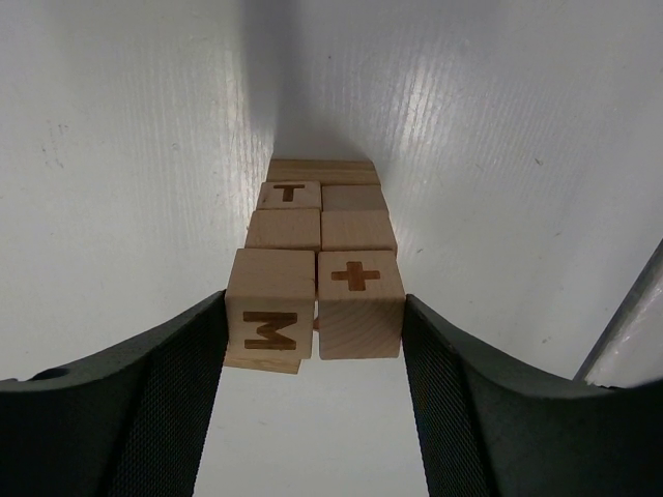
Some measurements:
Could you estimate how far pixel (554, 181) is from the camera?
Pixel (554, 181) is at a depth of 24.5 centimeters.
closer one? pixel (486, 150) / pixel (373, 384)
In the comparison between pixel (486, 150) and pixel (373, 384), the closer to the camera is pixel (486, 150).
Is pixel (444, 348) further away from the camera than pixel (220, 462)? (yes/no)
No.
At what distance from the camera does pixel (87, 232) appear?
Looking through the camera, pixel (87, 232) is about 24.9 centimeters away.
